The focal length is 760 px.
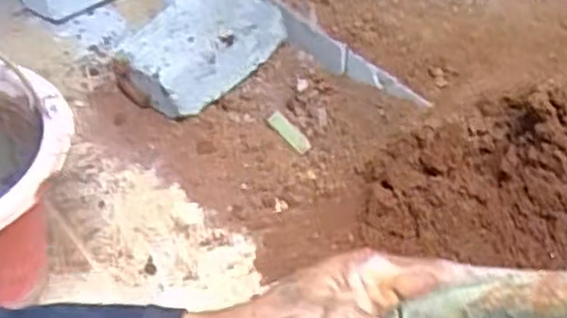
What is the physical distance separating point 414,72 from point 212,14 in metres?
0.284

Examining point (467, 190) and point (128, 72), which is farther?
point (128, 72)

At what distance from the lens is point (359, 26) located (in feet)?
3.278

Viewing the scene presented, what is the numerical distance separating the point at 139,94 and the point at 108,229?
0.683ft

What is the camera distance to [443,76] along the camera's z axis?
0.922m

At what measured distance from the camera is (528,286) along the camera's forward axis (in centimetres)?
34.5

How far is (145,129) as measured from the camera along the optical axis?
100.2cm

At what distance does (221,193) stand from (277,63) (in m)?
0.217

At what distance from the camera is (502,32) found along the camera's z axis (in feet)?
3.215

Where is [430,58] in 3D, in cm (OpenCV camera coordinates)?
(18.6, -12.7, 94.2)

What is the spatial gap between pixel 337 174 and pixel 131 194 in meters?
0.250

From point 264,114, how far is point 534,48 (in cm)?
36.3

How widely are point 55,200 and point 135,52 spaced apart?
0.229m

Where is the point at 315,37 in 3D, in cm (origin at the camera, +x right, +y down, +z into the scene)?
(4.5, -16.6, 102.7)

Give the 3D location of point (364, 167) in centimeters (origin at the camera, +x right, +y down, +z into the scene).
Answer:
(9.7, 1.0, 90.2)

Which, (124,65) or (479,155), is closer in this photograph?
(479,155)

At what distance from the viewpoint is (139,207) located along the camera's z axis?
35.50 inches

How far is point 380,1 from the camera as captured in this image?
1.017 m

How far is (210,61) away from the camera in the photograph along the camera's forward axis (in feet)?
3.205

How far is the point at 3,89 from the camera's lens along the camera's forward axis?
2.641ft
